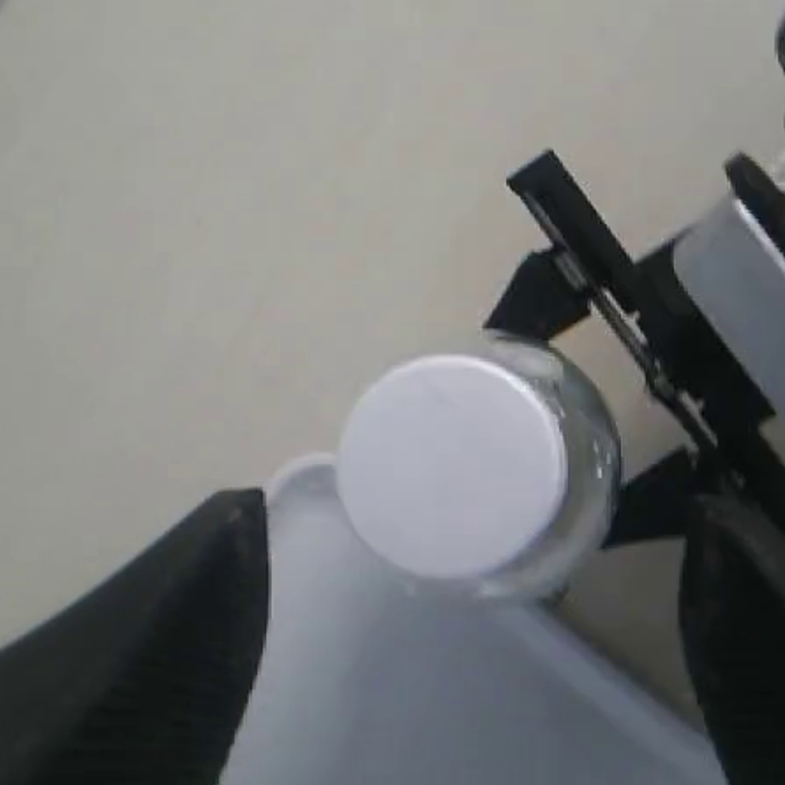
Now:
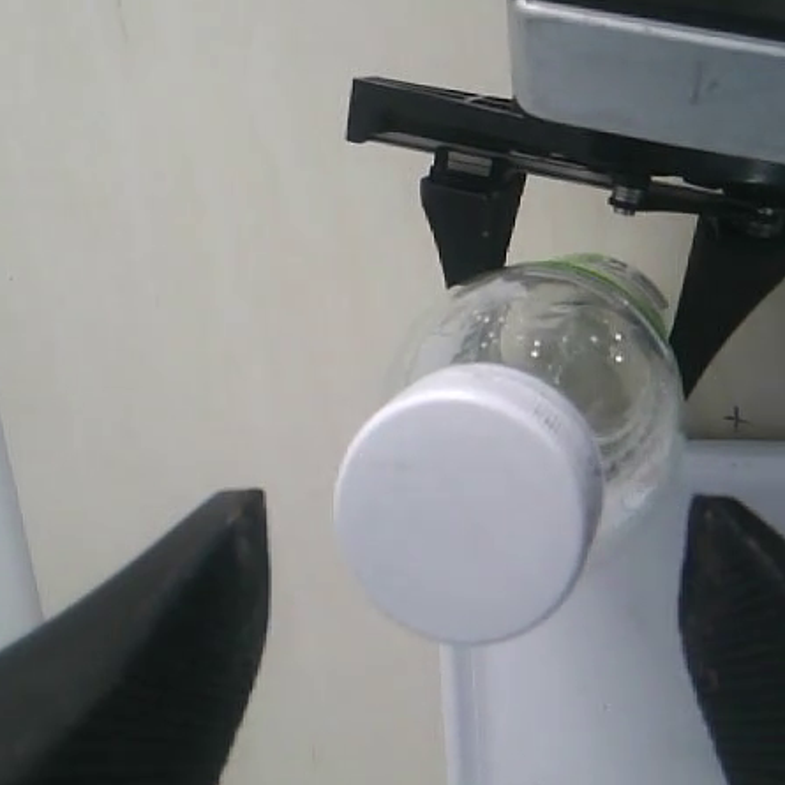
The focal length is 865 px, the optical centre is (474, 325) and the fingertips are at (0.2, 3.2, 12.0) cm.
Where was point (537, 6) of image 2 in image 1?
[747, 215]
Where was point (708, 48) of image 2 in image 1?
out of view
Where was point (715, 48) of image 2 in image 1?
out of view
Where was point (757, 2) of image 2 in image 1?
out of view
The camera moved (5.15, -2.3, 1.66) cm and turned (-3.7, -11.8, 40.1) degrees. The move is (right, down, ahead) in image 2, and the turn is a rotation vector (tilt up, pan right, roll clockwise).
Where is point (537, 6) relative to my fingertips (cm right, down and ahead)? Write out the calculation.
Same point in image 1: (747, 215)
Lens distortion: small
Without the rotation = (747, 215) rotated by (3.7, 11.8, -40.1) degrees = (777, -77)
Disparity in x = 777 - 537 = 240 px
Pixels from centre = 777 - 474 = 303 px
Depth = (focal length * move right - pixels from centre * move ahead) / disparity = (865 * 5.15 - 303 * 1.66) / 240 = (4454.75 - 502.98) / 240 = 3951.77 / 240 = 16.5 cm
Right of the camera = (x - centre x) * depth / focal length = (537 - 474) * 16.5 / 865 = 1.2 cm
Down from the camera = (y - centre y) * depth / focal length = (6 - 325) * 16.5 / 865 = -6.1 cm
Offset = (right, down, depth) - fingertips = (1.2, -6.1, 16.5) - (0.2, 3.2, 12.0) = (1.0, -9.3, 4.5) cm
Is that point where the fingertips would close? no
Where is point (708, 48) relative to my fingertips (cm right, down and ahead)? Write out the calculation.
Same point in image 1: out of view, so can't triangulate
Depth by eye: about 15.8 cm
Right of the camera = (x - centre x) * depth / focal length = (708 - 474) * 15.8 / 865 = 4.3 cm
Down from the camera = (y - centre y) * depth / focal length = (48 - 325) * 15.8 / 865 = -5.1 cm
Offset = (right, down, depth) - fingertips = (4.3, -5.1, 15.8) - (0.2, 3.2, 12.0) = (4.1, -8.3, 3.8) cm
Is that point where the fingertips would close? no
